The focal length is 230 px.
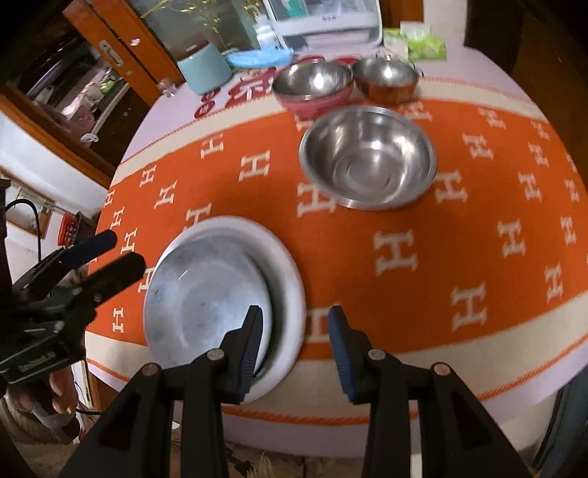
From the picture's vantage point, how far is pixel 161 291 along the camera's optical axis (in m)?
0.25

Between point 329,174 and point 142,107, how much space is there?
1791 mm

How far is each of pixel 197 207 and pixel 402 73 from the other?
0.39 metres

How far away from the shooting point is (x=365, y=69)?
0.26 meters

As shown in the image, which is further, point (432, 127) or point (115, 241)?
point (432, 127)

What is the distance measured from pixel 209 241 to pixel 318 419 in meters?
0.23

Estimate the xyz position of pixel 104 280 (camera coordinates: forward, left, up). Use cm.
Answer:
(8.8, 10.3, -1.5)

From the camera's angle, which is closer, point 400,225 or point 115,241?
point 115,241

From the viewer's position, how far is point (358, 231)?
0.776 ft

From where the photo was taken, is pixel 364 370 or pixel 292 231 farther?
pixel 292 231

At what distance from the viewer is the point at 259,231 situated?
245mm

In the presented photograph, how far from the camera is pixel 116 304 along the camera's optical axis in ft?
0.99

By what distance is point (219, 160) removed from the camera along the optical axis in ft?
1.06

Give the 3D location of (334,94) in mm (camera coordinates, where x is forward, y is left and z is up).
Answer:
(234, -51, 205)

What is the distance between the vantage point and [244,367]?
0.07 meters

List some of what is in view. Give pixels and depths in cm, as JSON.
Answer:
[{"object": "larger white plate", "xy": [290, 279], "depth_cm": 22.1}, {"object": "small copper-toned bowl", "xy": [386, 79], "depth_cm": 26.1}, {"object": "large steel bowl", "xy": [367, 157], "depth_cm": 25.6}, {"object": "pale blue patterned plate", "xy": [209, 294], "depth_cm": 24.2}]

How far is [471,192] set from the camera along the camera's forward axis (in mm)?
212

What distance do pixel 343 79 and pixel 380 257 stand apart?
10.03 inches
